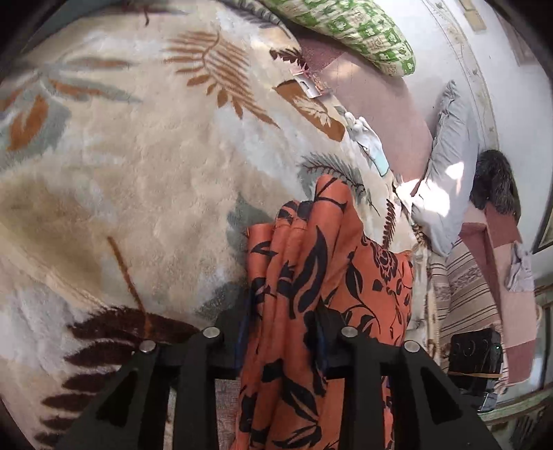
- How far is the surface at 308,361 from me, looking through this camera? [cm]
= 8.3
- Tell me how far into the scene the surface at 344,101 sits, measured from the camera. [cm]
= 38.9
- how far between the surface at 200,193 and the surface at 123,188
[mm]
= 48
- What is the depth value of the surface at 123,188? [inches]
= 3.4
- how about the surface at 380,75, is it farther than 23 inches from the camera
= No.
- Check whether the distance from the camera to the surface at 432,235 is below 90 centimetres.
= Yes.
